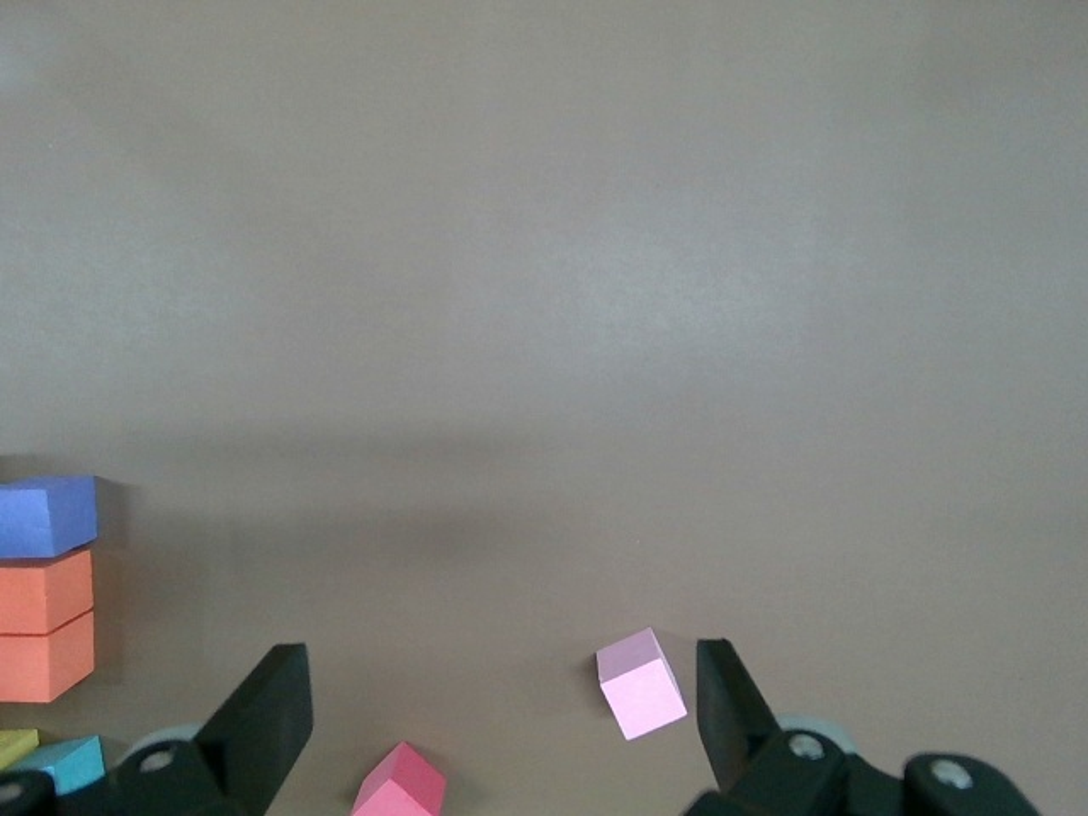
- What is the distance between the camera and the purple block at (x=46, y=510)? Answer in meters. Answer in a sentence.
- From the viewpoint of this photo, the purple block at (x=46, y=510) is 0.569 meters away.
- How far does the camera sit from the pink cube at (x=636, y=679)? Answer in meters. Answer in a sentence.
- Seen from the camera, the pink cube at (x=636, y=679) lies at a depth of 0.585 meters.
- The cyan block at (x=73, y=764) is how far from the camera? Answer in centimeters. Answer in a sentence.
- The cyan block at (x=73, y=764) sits 62.3 centimeters from the camera.
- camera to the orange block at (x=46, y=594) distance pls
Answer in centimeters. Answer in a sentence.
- In camera coordinates, the orange block at (x=46, y=594) has a depth of 57.7 centimeters.
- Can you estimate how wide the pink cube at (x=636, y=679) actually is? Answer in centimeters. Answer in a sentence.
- The physical width of the pink cube at (x=636, y=679) comes out to 6.2 centimeters.
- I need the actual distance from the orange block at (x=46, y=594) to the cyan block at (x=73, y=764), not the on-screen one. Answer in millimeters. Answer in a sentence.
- The vector from the orange block at (x=46, y=594) to the cyan block at (x=73, y=764) has a length of 181 millimeters.
